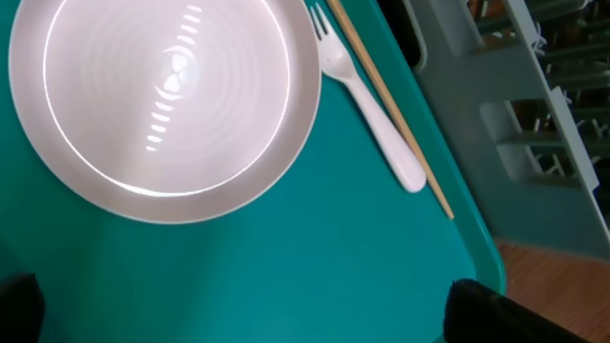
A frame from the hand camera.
In the left-right direction, the white plate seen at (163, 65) is displaced from the claw by 51 mm to the left.
To line the gripper up with the white fork, it needs to move 64 mm to the right.
The along-axis distance from the fingertips to the white plate works out to 192 mm.
In the pointing direction, the distance still to close between the jaws and the white fork is 224 mm.
